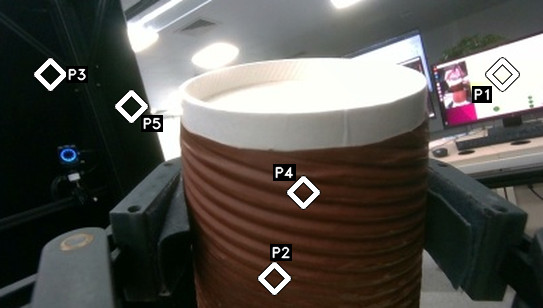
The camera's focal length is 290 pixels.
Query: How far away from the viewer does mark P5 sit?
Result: 1.37 meters, roughly.
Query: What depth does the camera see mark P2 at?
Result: 0.07 meters.
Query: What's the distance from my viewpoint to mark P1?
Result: 1.38 meters, roughly.
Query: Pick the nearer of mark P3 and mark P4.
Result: Mark P4, it seems.
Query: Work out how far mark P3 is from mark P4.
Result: Estimated: 1.61 meters.
